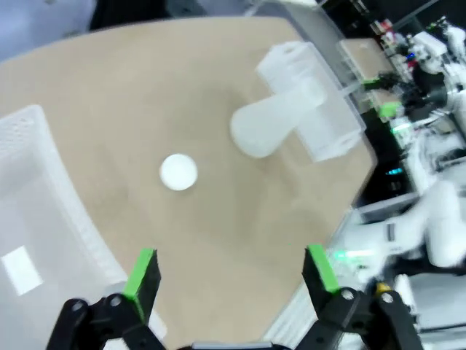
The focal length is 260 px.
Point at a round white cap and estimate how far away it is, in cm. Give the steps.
Location: (178, 172)
Edge pixels: (170, 155), (186, 188)
Size in the image = √((186 - 170)² + (188 - 155)²) = 37 px
Physical size ≈ 5.5 cm
Distance from the camera = focal length · physical size / size in the image = 260 · 5.5 / 37 = 38.6 cm
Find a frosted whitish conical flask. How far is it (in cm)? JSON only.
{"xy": [271, 124], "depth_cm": 42.5}
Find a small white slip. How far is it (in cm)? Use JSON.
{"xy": [21, 267], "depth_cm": 22.5}
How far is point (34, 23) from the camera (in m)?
1.059
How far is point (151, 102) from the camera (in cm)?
40.0
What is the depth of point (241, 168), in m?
0.465
